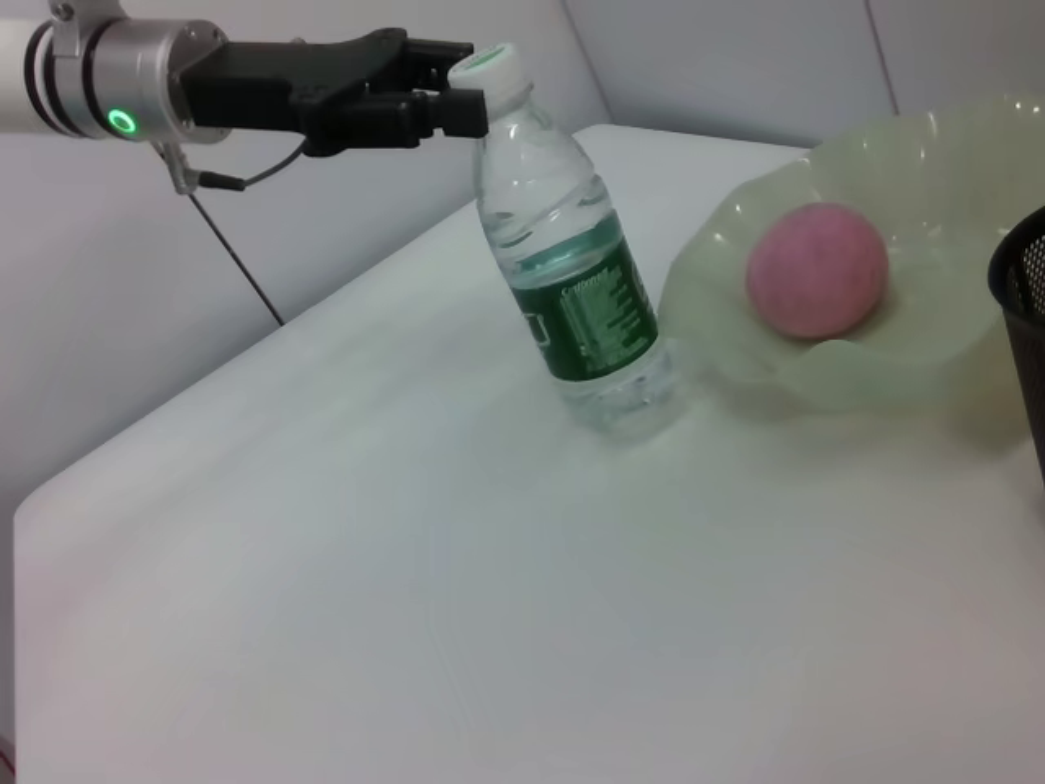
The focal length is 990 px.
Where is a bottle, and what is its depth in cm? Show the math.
Pixel: (549, 219)
Opposite edges: (480, 53), (637, 434)
Apparent size = √((637 - 480)² + (434 - 53)²) = 412 px
Physical size ≈ 19.5 cm
Distance from the camera = focal length · physical size / apparent size = 990 · 19.5 / 412 = 46.9 cm
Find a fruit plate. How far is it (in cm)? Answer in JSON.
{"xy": [941, 180], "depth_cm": 50.8}
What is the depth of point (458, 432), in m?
0.581
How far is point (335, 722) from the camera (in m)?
0.430
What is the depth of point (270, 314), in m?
0.863
